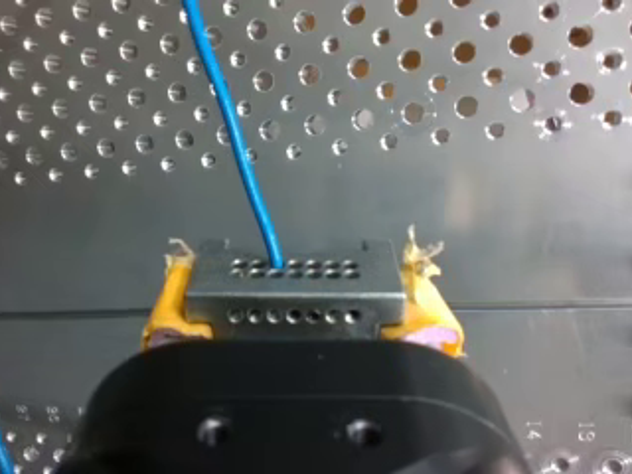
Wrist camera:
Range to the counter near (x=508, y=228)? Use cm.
25.7 cm
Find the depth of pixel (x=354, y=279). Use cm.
11.8 cm
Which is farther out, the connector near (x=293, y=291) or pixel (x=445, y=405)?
the connector near (x=293, y=291)
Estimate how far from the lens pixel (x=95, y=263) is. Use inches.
12.2 in
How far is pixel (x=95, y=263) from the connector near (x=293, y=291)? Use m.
0.227 m
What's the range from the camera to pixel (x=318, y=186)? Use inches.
10.8 in
